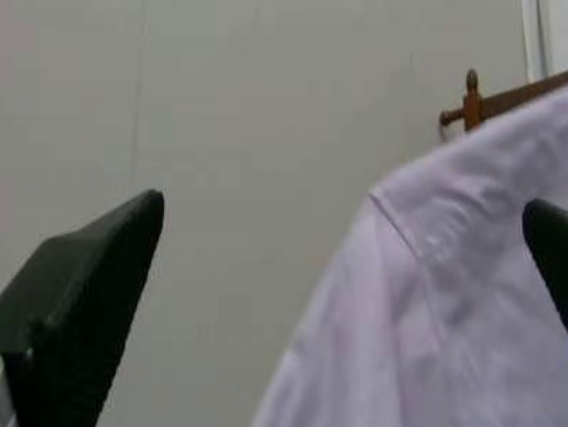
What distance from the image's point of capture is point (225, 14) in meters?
0.767

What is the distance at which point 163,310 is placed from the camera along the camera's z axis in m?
0.638

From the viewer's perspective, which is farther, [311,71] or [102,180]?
[311,71]

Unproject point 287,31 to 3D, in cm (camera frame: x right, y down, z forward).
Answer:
(0.8, -25.0, 84.0)

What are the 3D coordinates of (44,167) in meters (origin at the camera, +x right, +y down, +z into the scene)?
(-0.298, -0.043, 0.582)

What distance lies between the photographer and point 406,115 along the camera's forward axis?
0.999m

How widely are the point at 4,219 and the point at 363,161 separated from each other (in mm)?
615

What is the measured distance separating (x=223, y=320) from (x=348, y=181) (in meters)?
0.336

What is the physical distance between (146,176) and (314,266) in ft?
1.009

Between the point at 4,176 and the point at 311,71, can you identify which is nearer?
the point at 4,176

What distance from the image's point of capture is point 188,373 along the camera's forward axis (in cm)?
64.2

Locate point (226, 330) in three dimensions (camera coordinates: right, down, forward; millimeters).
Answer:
(-84, 130, 685)

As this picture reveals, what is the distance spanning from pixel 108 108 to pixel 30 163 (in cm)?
11.4

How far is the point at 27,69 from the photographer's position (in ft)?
1.929

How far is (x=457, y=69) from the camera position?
44.58 inches

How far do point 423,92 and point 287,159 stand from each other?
1.378 feet

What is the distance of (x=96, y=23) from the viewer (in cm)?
64.1

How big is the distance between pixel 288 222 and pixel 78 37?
0.378m

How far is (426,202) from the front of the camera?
26.6cm

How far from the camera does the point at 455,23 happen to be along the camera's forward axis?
115.4 centimetres

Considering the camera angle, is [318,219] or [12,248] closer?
[12,248]
